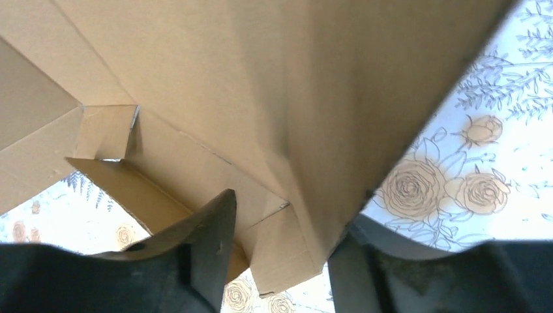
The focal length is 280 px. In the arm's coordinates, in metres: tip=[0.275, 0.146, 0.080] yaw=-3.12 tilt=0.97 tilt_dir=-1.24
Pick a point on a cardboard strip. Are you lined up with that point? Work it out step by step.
Cardboard strip: at (106, 125)
Spot straight below the gripper: (319, 185)
Gap right in the image ≈ -0.205 m
Gap up in the image ≈ 0.055 m
Image right, in the arm's axes = (cos(yaw), sin(yaw)) = (cos(-3.12), sin(-3.12)) = (-1.000, -0.022)
Image up, in the arm's axes = (-sin(yaw), cos(yaw)) = (0.022, -1.000)
Move = gap right × image right + gap up × image up = -0.205 × (-1.000, -0.022) + 0.055 × (0.022, -1.000) = (0.206, -0.050) m
New position = tip + move = (0.275, 0.146) + (0.206, -0.050) = (0.481, 0.096) m
Distance to move = √(0.206² + (-0.050)²) = 0.212 m
Lined up (within 0.02 m)? 0.212 ≥ 0.02, so no
